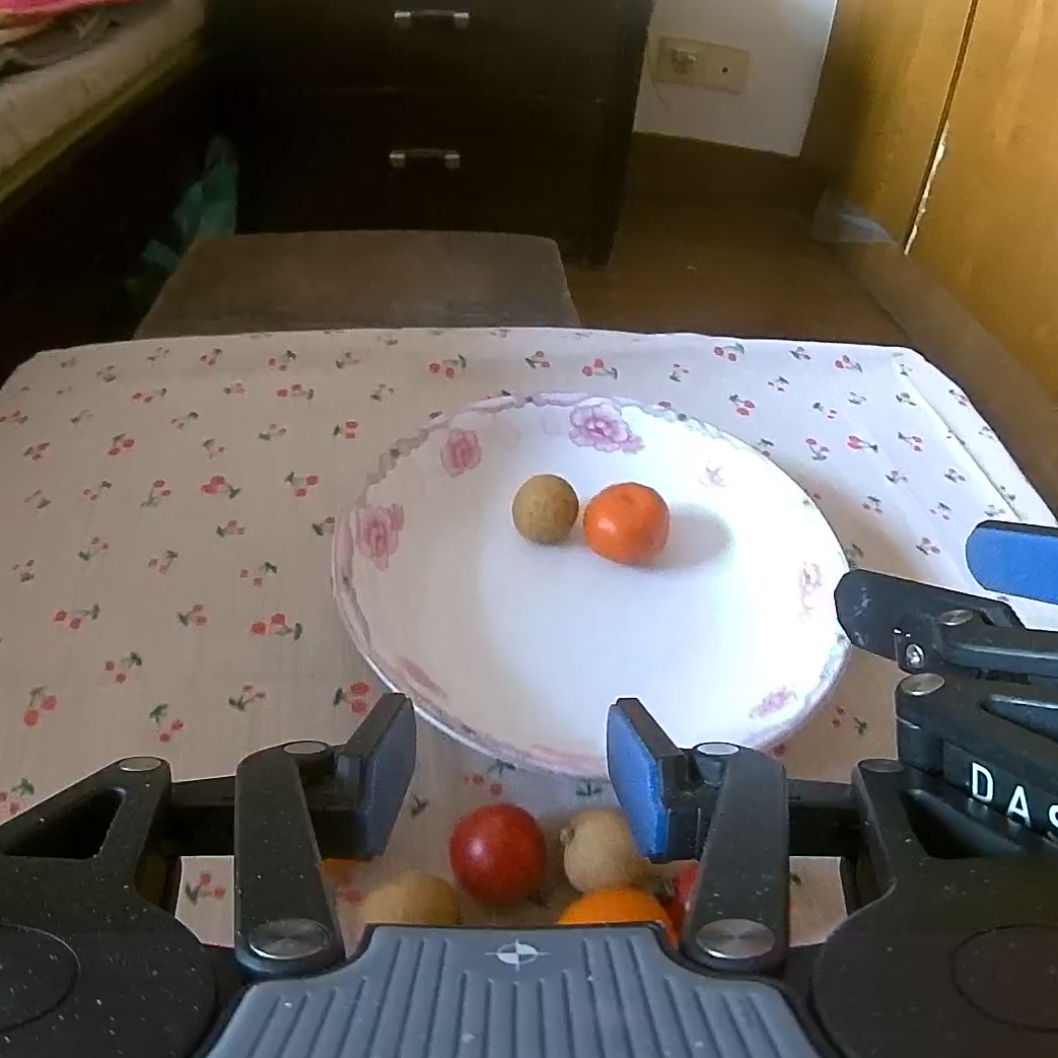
Question: Depth reading at the red fruit?
a. 19.2 centimeters
b. 9.4 centimeters
c. 13.4 centimeters
Answer: a

Question: How wide does the brown longan measure?
Answer: 2.6 centimeters

Question: Depth comparison between the cherry-print cloth and the dark nightstand: which is farther?
a. the cherry-print cloth
b. the dark nightstand
Answer: b

Question: Is the brown longan or the brown stool the nearer one?
a. the brown longan
b. the brown stool
Answer: a

Question: Please compute the straight-line distance between the brown longan at (546, 508) and the white flowered plate at (570, 654).
a. 5.9 centimeters
b. 8.8 centimeters
c. 3.9 centimeters
Answer: a

Question: Depth to the white flowered plate, please.
a. 26.2 centimeters
b. 125.0 centimeters
c. 57.3 centimeters
Answer: a

Question: Measure the brown stool at (356, 281) to the small orange at (625, 522), straight line.
a. 18.7 centimeters
b. 28.9 centimeters
Answer: b

